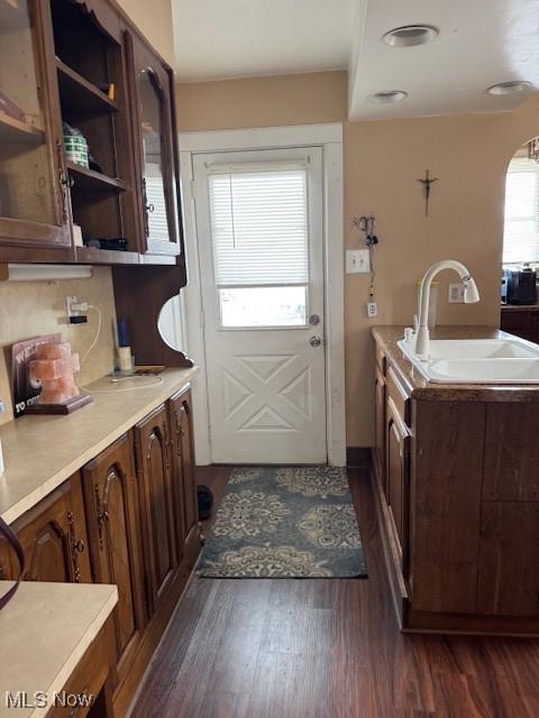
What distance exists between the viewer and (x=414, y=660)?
174 cm

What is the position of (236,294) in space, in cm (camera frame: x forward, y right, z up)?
(331, -22, 42)

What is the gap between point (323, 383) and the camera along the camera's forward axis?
337 centimetres

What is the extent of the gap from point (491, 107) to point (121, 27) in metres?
2.16

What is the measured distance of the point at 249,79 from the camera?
307 cm

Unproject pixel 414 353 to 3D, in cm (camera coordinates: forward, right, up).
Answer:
(209, 60, 2)

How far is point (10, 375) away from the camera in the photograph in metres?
1.54

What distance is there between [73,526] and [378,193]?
2.64 metres

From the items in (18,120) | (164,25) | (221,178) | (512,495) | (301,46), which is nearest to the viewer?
(18,120)

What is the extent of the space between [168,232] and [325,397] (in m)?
1.67

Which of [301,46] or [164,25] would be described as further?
[301,46]

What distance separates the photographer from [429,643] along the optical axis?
1.81m

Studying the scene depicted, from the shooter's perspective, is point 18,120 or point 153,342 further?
point 153,342

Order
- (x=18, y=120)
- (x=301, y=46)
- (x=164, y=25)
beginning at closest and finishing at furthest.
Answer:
(x=18, y=120) → (x=164, y=25) → (x=301, y=46)

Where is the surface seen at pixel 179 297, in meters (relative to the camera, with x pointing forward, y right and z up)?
(3.31, -0.59, 0.40)

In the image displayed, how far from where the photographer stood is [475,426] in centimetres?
167

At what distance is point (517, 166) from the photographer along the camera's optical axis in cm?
473

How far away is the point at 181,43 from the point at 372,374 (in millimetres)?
2183

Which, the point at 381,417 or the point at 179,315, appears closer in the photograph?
the point at 381,417

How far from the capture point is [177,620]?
198 centimetres

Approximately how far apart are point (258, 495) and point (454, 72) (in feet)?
7.97

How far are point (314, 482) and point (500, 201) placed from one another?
6.77 feet

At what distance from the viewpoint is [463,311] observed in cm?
318
